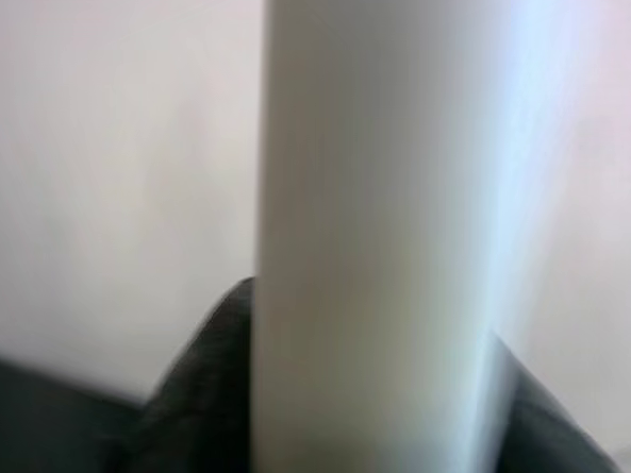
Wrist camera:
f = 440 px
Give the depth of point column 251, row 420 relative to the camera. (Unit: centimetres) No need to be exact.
I'd say 7 centimetres.
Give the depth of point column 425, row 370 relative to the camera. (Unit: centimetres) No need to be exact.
I'd say 7 centimetres.
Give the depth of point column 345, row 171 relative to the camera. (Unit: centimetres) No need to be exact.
I'd say 8 centimetres.
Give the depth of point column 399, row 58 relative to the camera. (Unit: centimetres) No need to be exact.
I'd say 8 centimetres.
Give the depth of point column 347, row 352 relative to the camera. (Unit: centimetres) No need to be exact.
I'd say 7 centimetres.
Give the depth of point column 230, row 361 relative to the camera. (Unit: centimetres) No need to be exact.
I'd say 7 centimetres.
